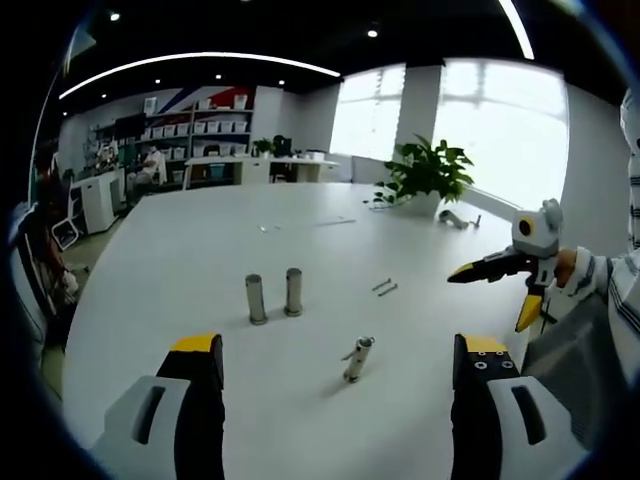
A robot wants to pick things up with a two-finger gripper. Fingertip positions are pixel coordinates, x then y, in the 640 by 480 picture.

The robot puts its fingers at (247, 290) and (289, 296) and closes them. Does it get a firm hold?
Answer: No

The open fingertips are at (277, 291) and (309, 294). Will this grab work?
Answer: Yes

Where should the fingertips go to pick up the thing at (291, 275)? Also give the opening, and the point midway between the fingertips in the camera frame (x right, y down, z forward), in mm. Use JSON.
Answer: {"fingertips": [[277, 291], [309, 292]], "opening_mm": 41, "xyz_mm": [-52, 60, 263]}

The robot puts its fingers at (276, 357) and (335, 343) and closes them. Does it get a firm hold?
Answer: No

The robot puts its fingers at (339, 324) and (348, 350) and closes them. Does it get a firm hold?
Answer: No

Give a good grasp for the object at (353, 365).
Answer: [[351, 347], [365, 373]]

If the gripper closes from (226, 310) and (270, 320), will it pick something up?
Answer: No

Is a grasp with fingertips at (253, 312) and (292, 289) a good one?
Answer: No

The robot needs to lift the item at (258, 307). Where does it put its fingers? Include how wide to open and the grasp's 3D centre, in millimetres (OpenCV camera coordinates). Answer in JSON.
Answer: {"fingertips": [[239, 300], [271, 297]], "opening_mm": 40, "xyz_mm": [-96, 66, 239]}

